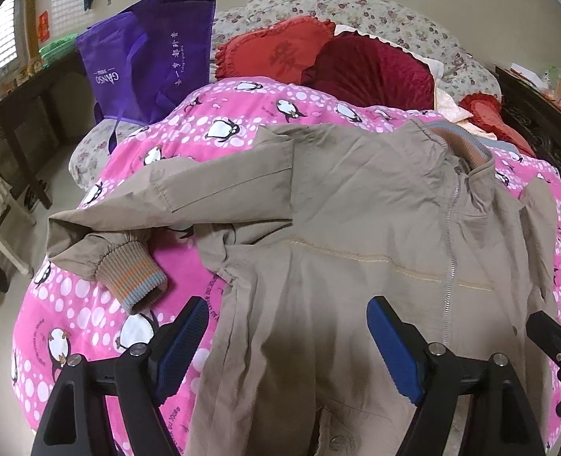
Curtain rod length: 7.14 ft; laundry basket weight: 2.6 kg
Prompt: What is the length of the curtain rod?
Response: 7.14 ft

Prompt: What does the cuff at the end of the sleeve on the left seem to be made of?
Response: It seems to be made of ribbed knit fabric.

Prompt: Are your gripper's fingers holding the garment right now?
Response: No, the gripper's fingers are open and not holding it.

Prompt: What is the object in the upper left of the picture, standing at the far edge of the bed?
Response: A purple bag

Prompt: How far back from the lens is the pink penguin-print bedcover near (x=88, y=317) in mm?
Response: 189 millimetres

